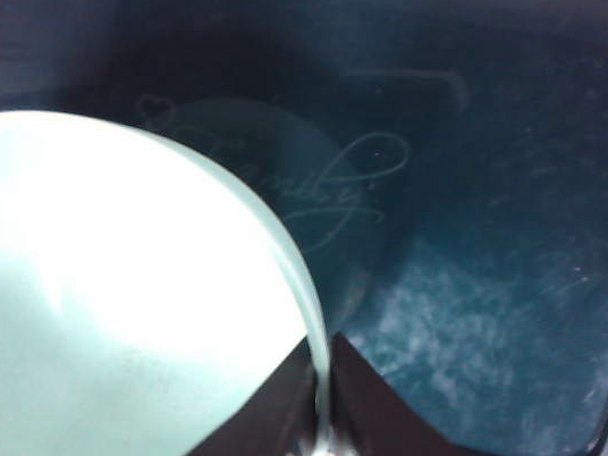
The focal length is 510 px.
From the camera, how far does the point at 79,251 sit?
0.502 feet

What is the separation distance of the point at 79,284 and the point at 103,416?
0.040 metres

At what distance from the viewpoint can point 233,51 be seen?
149 mm

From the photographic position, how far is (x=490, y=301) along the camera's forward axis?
0.502 ft

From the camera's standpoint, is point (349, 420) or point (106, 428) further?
point (106, 428)

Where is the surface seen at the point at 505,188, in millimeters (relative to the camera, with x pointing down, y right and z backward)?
(-11, 57, -145)

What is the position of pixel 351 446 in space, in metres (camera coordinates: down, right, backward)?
(0.039, 0.008, -0.091)

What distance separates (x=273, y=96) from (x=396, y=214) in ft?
0.165

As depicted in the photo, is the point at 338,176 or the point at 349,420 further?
the point at 338,176

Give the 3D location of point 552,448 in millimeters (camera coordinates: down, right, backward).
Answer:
(70, 79, -160)

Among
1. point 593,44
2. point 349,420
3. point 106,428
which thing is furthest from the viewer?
point 106,428

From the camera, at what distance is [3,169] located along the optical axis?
0.126 m

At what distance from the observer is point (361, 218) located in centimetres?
15.4

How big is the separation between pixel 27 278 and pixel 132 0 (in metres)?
0.086

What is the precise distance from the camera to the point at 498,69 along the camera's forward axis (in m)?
0.138

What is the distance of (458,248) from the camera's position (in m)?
0.151

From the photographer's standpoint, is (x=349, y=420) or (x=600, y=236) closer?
(x=349, y=420)

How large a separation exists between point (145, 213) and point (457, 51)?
0.097 m

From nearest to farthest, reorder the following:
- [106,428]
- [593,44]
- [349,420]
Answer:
[349,420] < [593,44] < [106,428]

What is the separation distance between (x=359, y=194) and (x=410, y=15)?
5.1cm

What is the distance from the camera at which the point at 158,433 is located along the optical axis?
154mm

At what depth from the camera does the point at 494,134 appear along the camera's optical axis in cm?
14.2

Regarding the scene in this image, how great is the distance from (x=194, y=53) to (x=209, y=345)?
0.087m
